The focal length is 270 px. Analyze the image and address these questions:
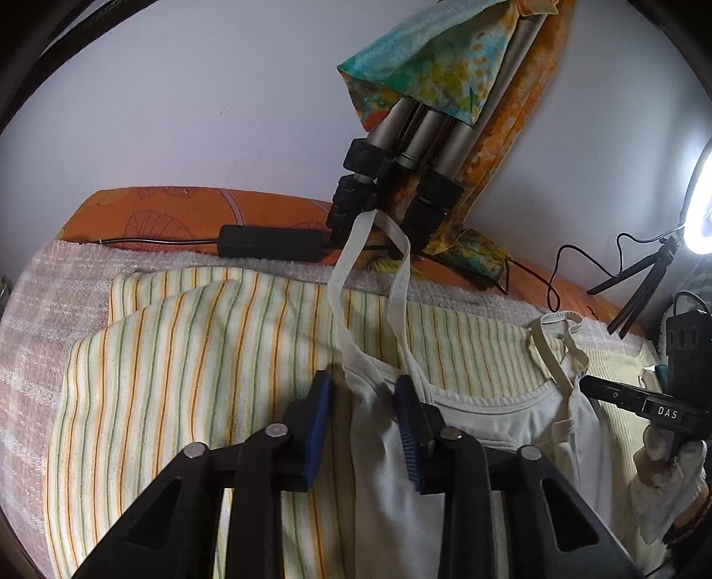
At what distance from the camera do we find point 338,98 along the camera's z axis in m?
0.154

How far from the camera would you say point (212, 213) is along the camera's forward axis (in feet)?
0.572

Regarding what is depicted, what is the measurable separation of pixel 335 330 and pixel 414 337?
47mm

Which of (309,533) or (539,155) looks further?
(539,155)

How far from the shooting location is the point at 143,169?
0.164 m

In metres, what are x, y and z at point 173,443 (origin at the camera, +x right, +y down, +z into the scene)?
(-0.075, 0.056, 0.082)

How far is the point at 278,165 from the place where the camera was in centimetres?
19.1

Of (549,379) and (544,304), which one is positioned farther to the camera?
(544,304)

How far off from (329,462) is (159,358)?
88mm

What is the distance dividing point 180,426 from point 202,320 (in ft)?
0.170

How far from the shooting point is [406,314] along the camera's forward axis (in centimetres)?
16.2

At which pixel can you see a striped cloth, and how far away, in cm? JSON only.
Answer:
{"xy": [177, 356], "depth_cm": 10.2}

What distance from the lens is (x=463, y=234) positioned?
0.760 feet

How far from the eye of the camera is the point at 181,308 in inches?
4.46

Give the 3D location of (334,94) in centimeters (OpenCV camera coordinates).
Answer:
(-1.7, -15.1, 15.1)

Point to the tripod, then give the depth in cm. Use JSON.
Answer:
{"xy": [440, 191], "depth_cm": 15.7}

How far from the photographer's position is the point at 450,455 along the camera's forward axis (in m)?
0.070

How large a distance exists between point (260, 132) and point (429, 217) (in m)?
0.141

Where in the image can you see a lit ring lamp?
[702, 200]

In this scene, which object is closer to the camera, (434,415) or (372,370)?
(434,415)
